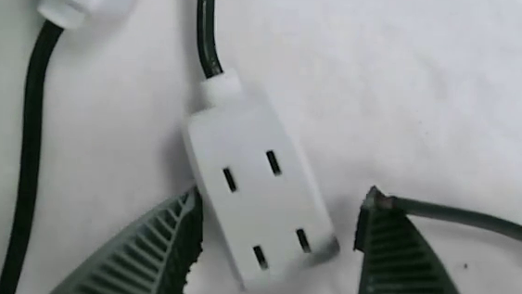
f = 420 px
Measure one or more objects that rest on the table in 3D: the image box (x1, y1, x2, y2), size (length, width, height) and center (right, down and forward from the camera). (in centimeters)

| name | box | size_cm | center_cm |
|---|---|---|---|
| white power outlet | [185, 73, 338, 289] | [5.5, 2.8, 2.0] | [-0.3, 0.7, 12.1] |

